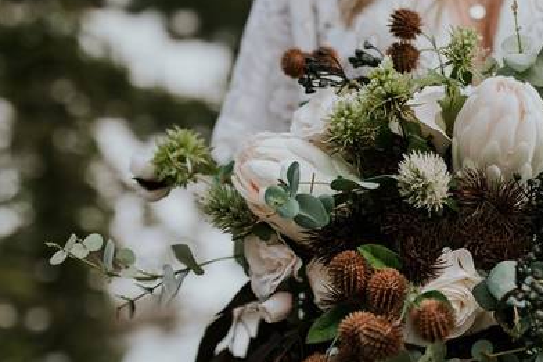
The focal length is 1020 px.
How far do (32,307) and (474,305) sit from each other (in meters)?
4.93

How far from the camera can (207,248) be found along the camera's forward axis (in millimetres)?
5786

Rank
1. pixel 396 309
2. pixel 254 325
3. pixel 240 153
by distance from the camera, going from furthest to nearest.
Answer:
pixel 254 325, pixel 240 153, pixel 396 309

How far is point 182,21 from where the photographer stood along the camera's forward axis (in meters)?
6.25

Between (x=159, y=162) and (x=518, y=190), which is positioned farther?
(x=159, y=162)

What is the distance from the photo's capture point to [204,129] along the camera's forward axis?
19.6 ft

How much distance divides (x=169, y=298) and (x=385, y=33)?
546 millimetres

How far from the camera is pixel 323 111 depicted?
1148 millimetres

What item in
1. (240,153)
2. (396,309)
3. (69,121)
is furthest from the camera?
(69,121)

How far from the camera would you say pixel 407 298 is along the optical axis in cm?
96

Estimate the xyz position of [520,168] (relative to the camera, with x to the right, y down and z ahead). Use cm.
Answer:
(25, -1, 102)

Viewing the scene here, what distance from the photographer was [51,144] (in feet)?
18.6

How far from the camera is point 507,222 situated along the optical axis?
1.03 metres

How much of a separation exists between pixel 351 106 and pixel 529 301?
312mm

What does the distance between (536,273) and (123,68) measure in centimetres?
520

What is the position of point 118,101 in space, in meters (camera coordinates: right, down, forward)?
(-0.83, -0.43, 5.90)

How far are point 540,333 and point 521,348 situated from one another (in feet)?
0.17

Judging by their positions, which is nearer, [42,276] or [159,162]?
[159,162]

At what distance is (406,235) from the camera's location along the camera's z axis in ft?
3.41

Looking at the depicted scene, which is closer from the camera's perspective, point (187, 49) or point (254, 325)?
point (254, 325)

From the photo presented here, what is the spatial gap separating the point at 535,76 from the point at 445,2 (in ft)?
1.45

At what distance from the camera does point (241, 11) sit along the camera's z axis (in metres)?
6.09

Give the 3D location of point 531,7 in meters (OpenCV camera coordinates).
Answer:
(0.38, -0.25, 1.48)
